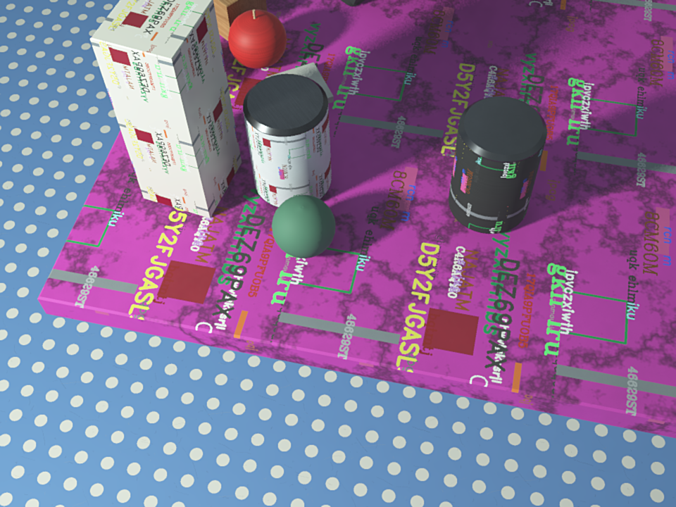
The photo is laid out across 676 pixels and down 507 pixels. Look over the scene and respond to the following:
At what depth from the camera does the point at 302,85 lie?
29.65 inches

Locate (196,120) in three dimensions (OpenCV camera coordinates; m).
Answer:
(-0.118, -0.111, 0.718)

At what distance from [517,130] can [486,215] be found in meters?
0.09

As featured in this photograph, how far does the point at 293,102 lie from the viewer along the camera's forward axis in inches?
29.21

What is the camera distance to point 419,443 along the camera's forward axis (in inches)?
62.21

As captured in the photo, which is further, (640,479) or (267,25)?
(640,479)

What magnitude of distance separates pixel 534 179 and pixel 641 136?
6.93 inches

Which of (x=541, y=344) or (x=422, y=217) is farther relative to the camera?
(x=422, y=217)

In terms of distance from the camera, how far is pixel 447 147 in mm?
854

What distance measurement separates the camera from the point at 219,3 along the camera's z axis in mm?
908

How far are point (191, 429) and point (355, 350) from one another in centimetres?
95.4

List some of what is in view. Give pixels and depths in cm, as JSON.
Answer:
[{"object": "ball", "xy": [303, 226], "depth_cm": 74.0}, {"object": "box", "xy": [171, 99], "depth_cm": 68.5}]

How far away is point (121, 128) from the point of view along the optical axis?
744 millimetres

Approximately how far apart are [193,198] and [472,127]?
0.857 feet

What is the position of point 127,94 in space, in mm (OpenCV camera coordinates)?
(-171, -129, 701)

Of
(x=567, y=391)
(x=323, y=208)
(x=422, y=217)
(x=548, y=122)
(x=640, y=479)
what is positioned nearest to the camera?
(x=567, y=391)

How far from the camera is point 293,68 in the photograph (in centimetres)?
90.9

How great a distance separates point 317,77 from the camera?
90.1cm
